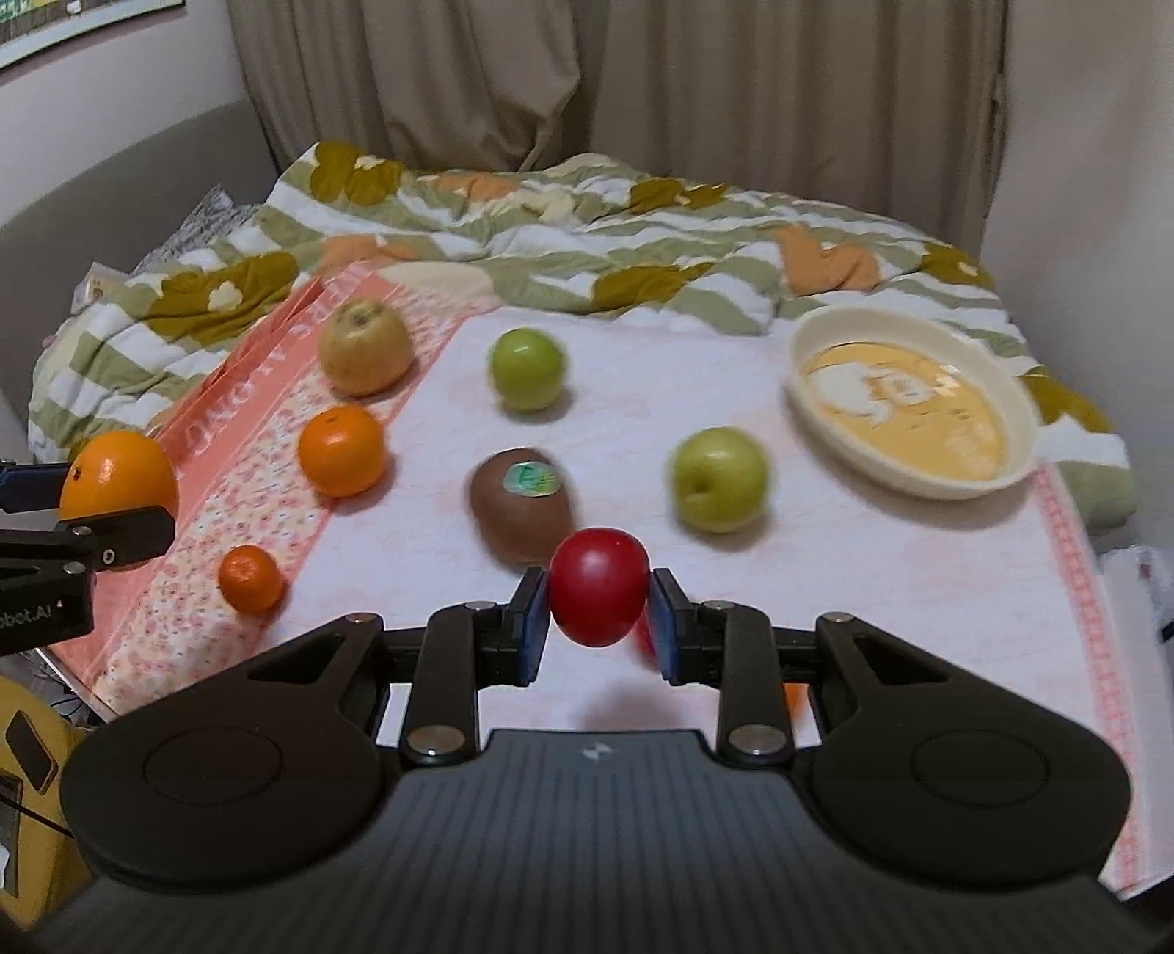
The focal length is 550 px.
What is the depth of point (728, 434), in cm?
27.1
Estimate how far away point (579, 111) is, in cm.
126.0
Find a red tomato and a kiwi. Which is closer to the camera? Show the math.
Red tomato: pixel (596, 568), depth ≈ 13.5 cm
Kiwi: pixel (519, 494), depth ≈ 25.8 cm
Depths: 13.5 < 25.8
Closer to the camera: red tomato
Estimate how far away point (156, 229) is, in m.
0.969
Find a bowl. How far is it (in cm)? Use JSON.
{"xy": [821, 329], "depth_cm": 38.7}
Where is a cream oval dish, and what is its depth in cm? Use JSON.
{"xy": [910, 402], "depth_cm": 35.2}
